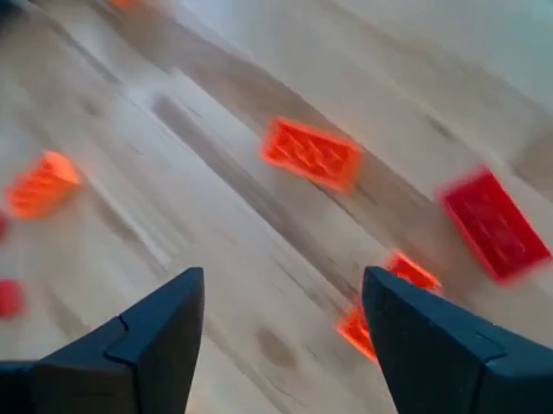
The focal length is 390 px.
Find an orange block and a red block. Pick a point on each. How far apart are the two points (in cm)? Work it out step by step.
Orange block: pixel (314, 154), depth ~ 27.2 cm
Red block: pixel (503, 239), depth ~ 22.6 cm
Difference across the image ~ 11.8 cm
Depth difference = 27.2 - 22.6 = 4.6 cm
Straight-line distance = sqrt(difference across the image**2 + depth difference**2) = sqrt(11.8**2 + 4.6**2) = 12.7 cm
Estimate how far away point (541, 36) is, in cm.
24.7
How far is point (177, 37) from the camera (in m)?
0.34
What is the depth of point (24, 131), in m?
0.40
